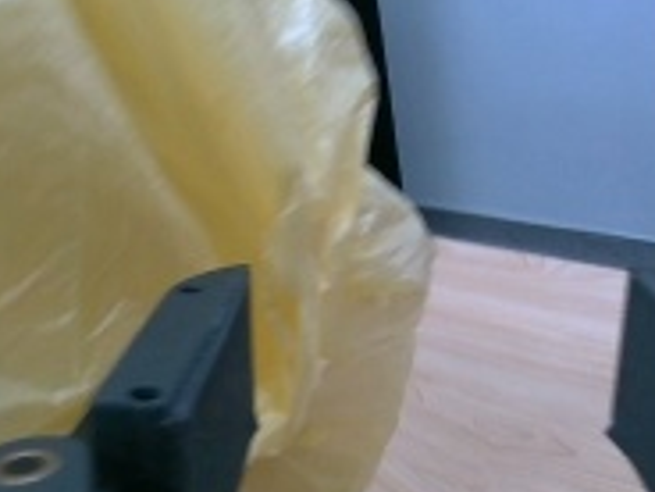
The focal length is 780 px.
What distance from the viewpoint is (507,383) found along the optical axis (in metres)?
0.448

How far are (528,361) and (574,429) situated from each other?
70 millimetres

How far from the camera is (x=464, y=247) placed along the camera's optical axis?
24.52 inches

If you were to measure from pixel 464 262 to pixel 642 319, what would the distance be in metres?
0.511

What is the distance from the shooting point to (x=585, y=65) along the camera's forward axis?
5.177ft

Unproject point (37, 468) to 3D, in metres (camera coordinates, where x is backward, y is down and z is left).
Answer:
(-0.068, 0.019, 0.025)

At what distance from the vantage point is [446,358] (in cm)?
48.5

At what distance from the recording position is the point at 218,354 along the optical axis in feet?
0.275

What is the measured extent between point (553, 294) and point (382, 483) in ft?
0.673

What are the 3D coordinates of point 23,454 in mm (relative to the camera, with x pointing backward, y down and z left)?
(-70, 19, 27)

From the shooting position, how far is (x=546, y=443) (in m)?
0.395

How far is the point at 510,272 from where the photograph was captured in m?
0.569

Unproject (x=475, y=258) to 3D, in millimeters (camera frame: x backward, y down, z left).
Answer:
(-602, 10, -116)

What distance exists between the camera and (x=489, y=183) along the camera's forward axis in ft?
6.221

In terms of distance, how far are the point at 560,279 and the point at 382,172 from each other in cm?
123.5

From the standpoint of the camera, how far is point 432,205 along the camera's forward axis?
2.062 meters

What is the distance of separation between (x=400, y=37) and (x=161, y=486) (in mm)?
1901
